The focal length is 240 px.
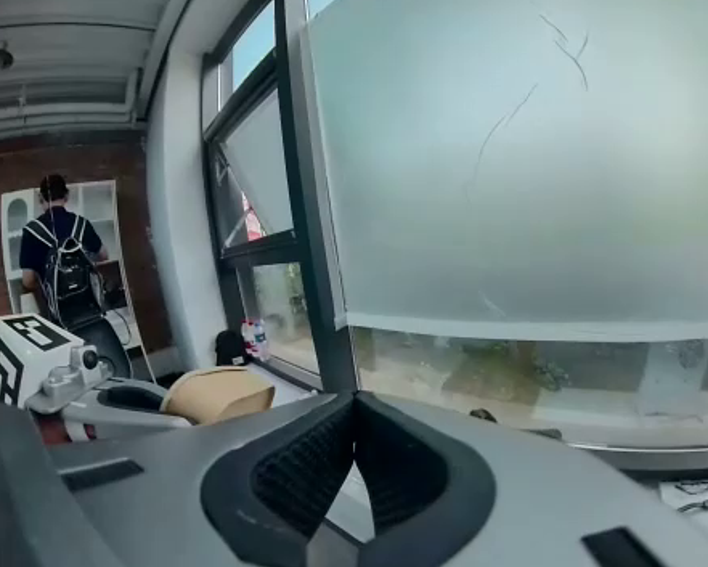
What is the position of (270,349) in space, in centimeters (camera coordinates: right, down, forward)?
(-51.3, 40.9, 143.4)

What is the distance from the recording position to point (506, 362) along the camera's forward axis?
1.980 feet

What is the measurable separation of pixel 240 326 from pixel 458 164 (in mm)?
1478

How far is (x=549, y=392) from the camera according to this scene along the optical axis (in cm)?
53.5

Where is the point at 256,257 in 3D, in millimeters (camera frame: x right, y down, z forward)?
(-470, -120, 1111)

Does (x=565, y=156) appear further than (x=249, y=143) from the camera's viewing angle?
No

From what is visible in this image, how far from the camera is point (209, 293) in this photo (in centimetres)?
136.3

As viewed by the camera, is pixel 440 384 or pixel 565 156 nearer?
pixel 565 156

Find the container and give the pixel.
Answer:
(217, 389)

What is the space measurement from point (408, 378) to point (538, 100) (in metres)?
0.907

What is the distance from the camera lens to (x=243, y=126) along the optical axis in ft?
3.755

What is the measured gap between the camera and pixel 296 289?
1.159 metres

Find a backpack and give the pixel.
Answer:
(60,269)

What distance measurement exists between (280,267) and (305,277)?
42.7cm

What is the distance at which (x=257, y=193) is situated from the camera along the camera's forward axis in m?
1.164

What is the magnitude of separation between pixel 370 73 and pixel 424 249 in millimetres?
583

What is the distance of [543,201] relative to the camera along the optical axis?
43.5cm

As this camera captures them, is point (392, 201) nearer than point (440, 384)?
Yes

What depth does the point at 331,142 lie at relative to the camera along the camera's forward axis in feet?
2.523
